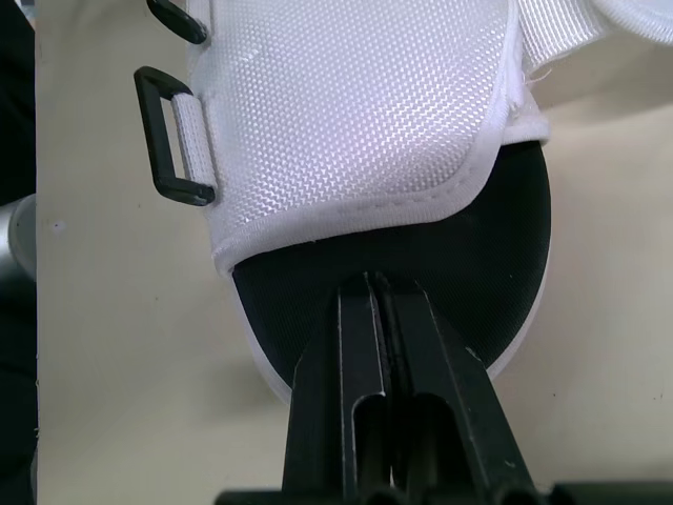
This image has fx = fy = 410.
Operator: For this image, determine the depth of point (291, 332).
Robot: Roughly 96 mm.
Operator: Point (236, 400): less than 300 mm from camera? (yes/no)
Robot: Yes.
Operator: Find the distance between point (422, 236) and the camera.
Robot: Roughly 98 mm.
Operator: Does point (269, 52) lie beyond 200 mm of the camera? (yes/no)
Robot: No.
